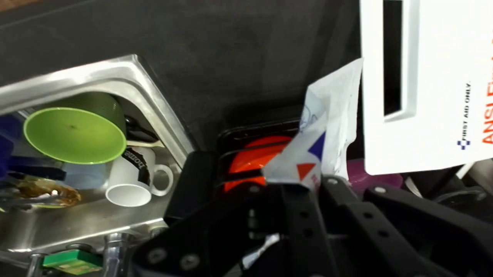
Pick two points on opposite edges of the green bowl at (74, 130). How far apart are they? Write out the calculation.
Actual span ≈ 15.0 cm
Opposite edges: (25, 135), (124, 124)
Span in pixels = √((124 − 25)² + (135 − 124)²) = 100 px
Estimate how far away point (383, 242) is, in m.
0.08
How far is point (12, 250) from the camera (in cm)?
64.5
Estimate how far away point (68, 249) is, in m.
0.67
